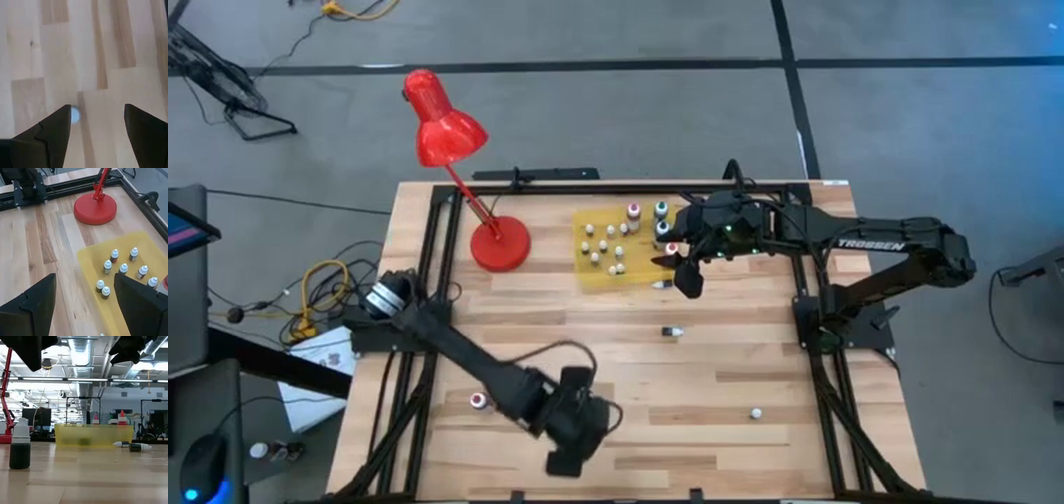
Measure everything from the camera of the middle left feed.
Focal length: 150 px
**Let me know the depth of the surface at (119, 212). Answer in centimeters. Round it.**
approximately 54 cm

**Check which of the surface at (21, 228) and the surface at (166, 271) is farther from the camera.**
the surface at (21, 228)

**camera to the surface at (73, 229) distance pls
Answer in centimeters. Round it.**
approximately 50 cm

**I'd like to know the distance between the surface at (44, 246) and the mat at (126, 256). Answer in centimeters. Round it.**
approximately 24 cm

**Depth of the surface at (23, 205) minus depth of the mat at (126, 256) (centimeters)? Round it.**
approximately 12 cm

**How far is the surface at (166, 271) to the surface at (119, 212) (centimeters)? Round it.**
approximately 25 cm

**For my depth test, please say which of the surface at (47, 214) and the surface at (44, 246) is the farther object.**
the surface at (47, 214)

